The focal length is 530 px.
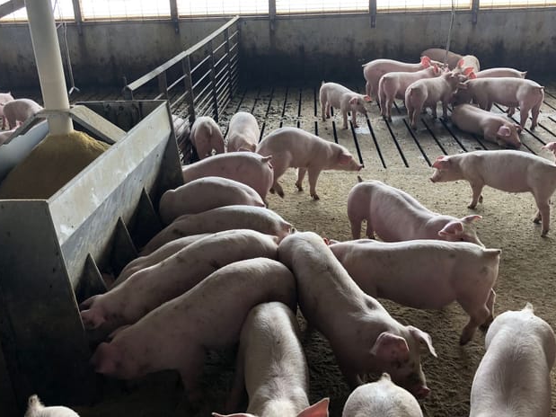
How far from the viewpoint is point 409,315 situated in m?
2.57

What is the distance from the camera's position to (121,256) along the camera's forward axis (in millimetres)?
2466

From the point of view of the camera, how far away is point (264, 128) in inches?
231

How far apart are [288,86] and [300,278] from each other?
657 centimetres

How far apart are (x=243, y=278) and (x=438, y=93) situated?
14.9 ft

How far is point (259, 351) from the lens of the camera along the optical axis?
178cm

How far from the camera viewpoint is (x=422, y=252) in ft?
7.59

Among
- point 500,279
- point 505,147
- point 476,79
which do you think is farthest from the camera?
point 476,79

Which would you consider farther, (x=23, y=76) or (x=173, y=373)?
(x=23, y=76)

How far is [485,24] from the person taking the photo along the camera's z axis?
27.4 feet

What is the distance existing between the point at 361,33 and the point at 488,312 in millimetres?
7064

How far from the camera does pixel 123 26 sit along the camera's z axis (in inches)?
340

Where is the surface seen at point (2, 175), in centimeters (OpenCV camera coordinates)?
(-135, -16, 263)

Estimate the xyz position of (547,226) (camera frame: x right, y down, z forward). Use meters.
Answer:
(1.66, 0.11, 3.29)

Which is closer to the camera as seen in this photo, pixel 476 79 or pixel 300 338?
pixel 300 338

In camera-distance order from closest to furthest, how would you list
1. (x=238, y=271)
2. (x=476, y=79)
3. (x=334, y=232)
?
1. (x=238, y=271)
2. (x=334, y=232)
3. (x=476, y=79)

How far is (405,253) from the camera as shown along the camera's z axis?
7.67 feet

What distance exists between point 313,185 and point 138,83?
1.48 metres

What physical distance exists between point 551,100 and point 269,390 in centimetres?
652

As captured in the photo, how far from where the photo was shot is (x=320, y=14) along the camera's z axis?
8.62 m

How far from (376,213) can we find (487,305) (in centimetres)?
79

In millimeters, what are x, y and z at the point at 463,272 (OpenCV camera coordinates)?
(777, 270, 2237)

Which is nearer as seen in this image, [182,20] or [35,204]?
[35,204]
